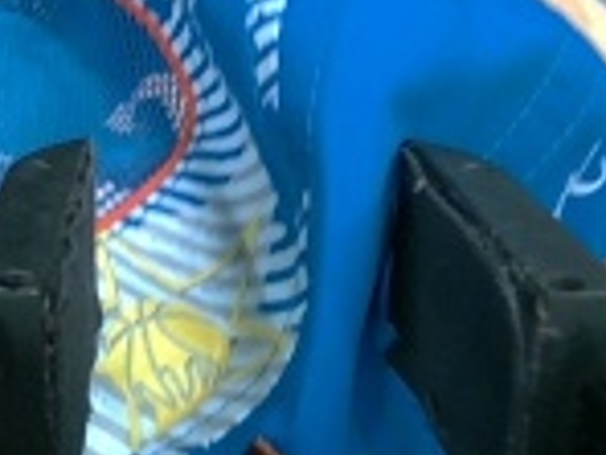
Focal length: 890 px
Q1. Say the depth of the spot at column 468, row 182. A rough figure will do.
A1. 0.09 m

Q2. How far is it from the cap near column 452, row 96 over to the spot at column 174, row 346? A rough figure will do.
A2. 0.05 m

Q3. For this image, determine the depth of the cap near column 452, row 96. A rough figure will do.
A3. 0.12 m

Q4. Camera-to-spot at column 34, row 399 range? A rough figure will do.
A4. 0.07 m

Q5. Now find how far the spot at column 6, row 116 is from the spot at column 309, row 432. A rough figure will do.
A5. 0.08 m

